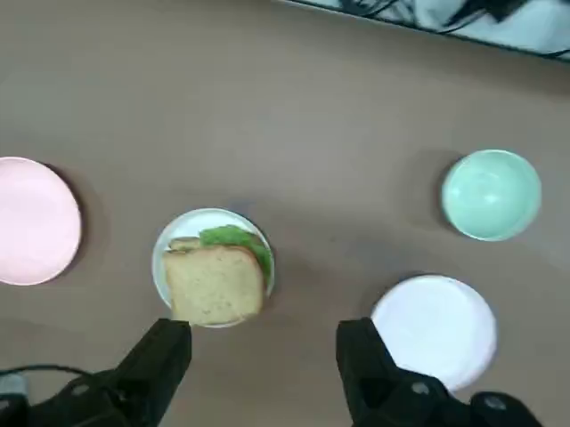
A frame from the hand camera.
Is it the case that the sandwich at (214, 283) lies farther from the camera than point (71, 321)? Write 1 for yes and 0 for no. 0
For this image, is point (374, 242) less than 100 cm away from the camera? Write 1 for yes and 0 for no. 1
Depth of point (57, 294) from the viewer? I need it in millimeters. 563 mm.
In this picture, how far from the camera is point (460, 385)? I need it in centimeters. 51.9 cm.
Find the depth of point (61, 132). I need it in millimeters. 533 mm.
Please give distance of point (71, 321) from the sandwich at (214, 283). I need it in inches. 11.1 in.
